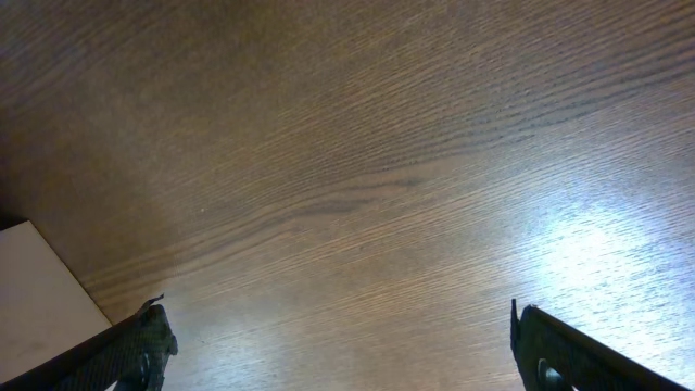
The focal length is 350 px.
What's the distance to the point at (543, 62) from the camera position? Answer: Approx. 20.9 centimeters
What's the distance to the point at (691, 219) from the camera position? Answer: Approx. 22.8 centimeters
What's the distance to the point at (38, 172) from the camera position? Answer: Approx. 28.6 centimeters
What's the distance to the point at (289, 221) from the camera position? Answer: Approx. 26.9 centimeters
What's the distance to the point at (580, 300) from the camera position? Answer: Approx. 25.8 centimeters
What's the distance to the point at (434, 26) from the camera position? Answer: Approx. 21.1 centimeters
